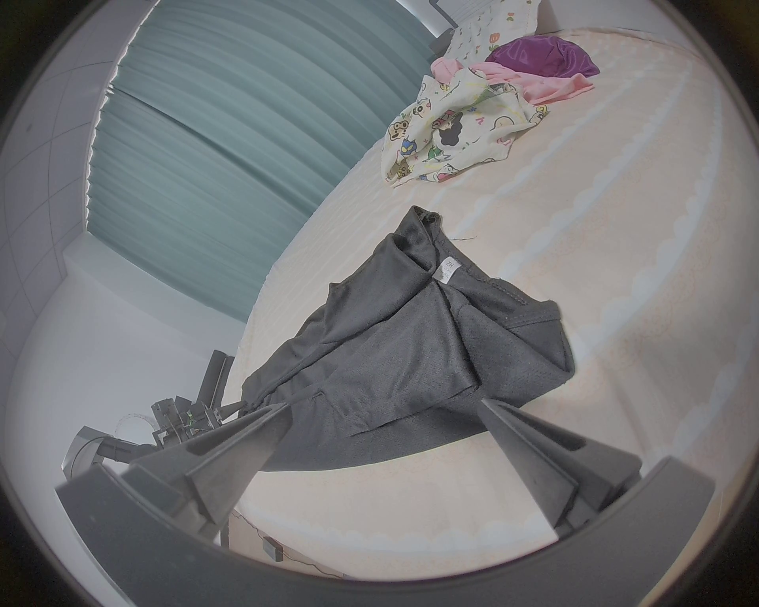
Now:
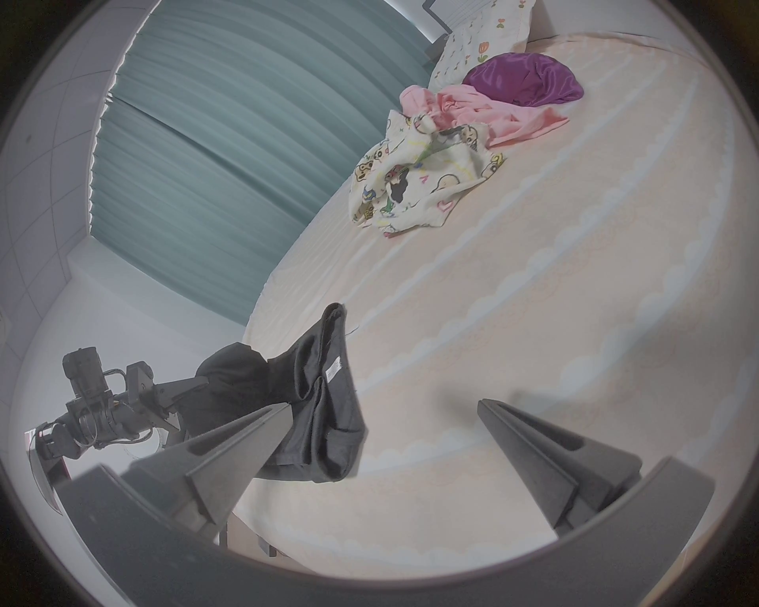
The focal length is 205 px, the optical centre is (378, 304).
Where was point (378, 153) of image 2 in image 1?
[418, 108]
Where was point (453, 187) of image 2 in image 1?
[510, 126]
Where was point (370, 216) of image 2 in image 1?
[405, 174]
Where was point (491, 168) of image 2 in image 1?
[539, 116]
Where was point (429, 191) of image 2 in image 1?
[487, 129]
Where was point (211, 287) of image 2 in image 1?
[209, 284]
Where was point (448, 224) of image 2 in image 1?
[513, 156]
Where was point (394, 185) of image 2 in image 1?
[444, 131]
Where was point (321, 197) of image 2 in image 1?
[325, 189]
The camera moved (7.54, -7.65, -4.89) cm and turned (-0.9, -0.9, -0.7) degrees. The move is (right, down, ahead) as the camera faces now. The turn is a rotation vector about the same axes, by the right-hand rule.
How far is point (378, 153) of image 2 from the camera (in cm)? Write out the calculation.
In image 1: (418, 108)
Lens distortion: too large to triangulate
Depth by eye ≈ 29.3 cm
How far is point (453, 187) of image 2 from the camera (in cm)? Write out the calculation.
In image 1: (510, 126)
Lens distortion: too large to triangulate
Depth by eye ≈ 21.4 cm
